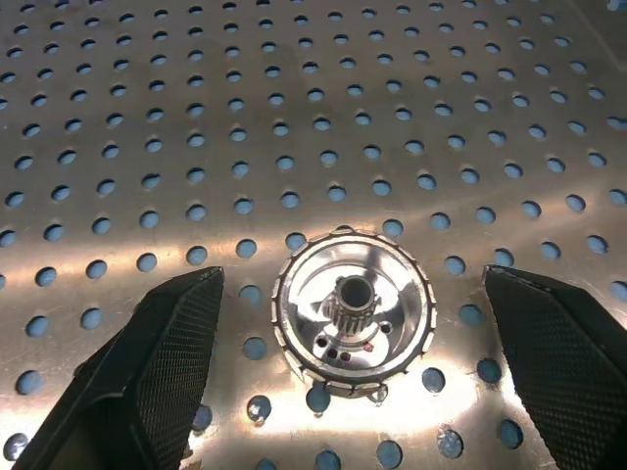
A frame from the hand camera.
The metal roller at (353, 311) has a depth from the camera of 3.7 inches.
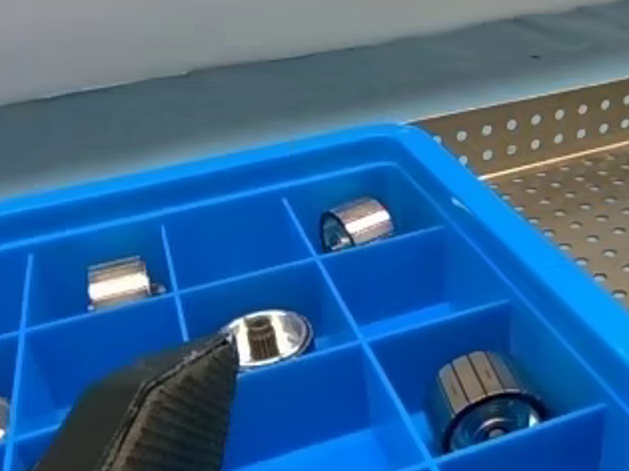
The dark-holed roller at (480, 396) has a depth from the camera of 9.1 inches.
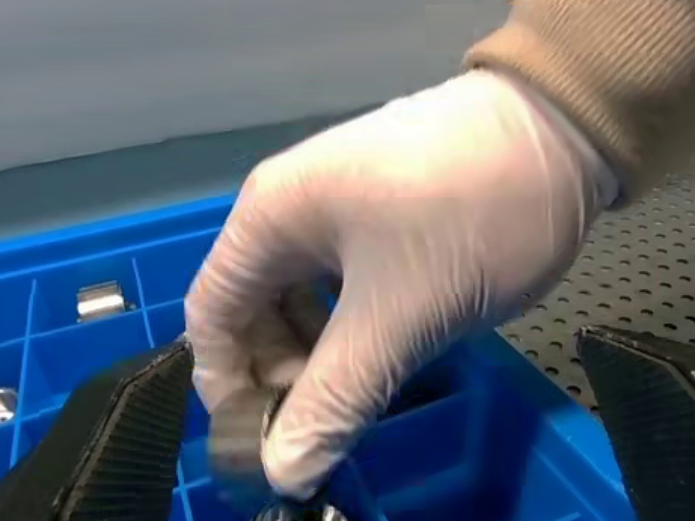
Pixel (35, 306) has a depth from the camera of 11.6 inches.
